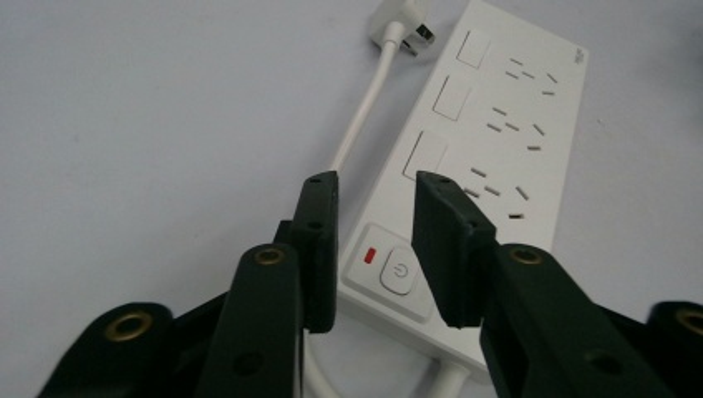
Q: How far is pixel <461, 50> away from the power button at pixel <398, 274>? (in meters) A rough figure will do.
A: Roughly 0.14 m
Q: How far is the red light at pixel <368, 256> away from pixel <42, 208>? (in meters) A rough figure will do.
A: Roughly 0.15 m
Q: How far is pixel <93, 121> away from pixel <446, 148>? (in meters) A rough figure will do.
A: Roughly 0.18 m
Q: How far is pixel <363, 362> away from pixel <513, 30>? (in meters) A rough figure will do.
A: Roughly 0.21 m
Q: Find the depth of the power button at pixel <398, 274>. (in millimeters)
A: Roughly 145 mm
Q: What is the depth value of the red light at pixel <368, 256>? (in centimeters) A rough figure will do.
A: Roughly 15 cm
